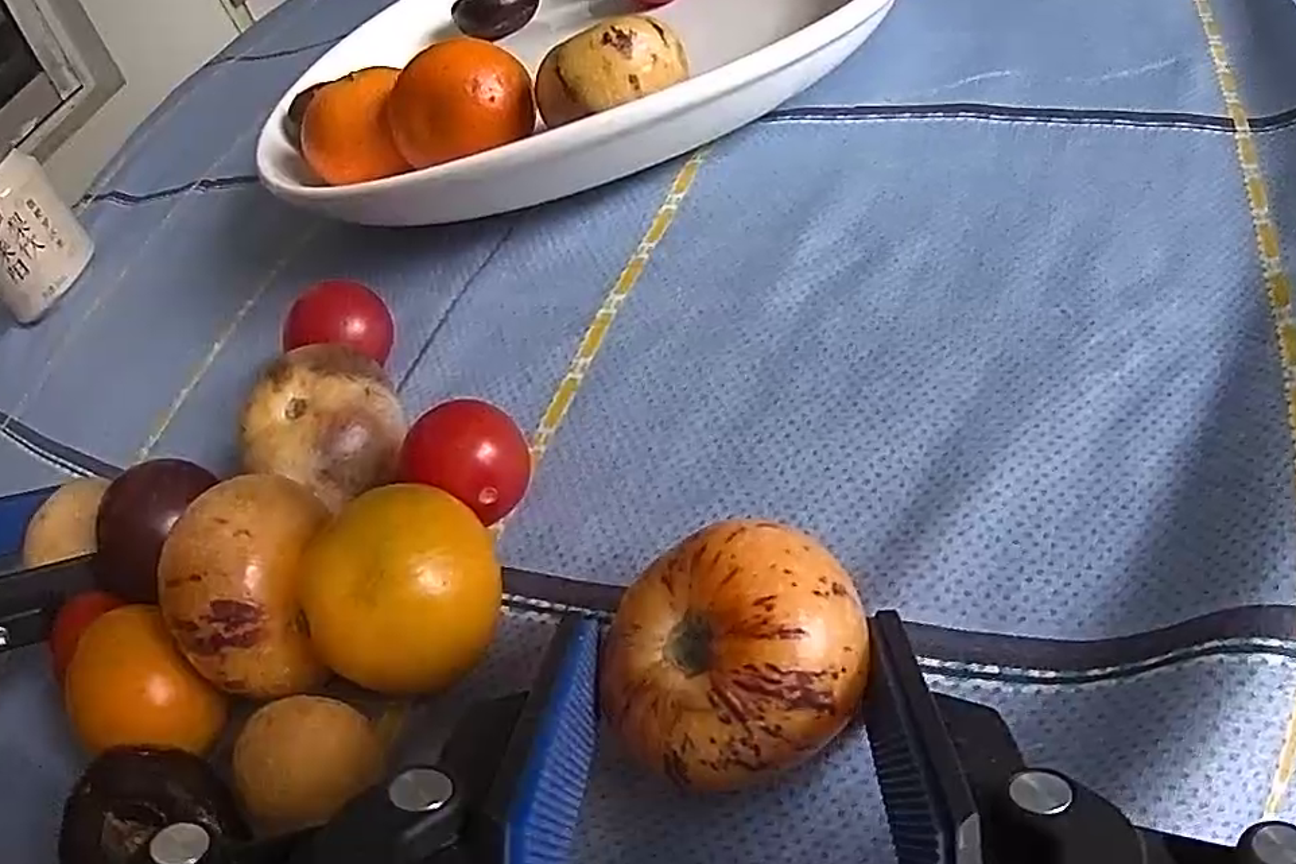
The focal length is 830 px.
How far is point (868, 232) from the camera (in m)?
0.202
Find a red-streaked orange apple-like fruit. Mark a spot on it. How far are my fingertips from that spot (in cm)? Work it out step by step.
Where the fingertips would meet: at (741, 654), depth ≈ 12.9 cm
Red-streaked orange apple-like fruit: at (737, 654), depth ≈ 10.2 cm
Forward = object depth − fingertip depth = 10.2 − 12.9 = -2.7 cm
Right of the fingertips ≈ -0.1 cm
Down from the fingertips ≈ -0.8 cm
Straight-line distance = √(forward² + right² + down²) = √((-2.7)² + (-0.1)² + (-0.8)²) = 2.8 cm
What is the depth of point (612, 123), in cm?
19.1
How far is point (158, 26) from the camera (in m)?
1.122
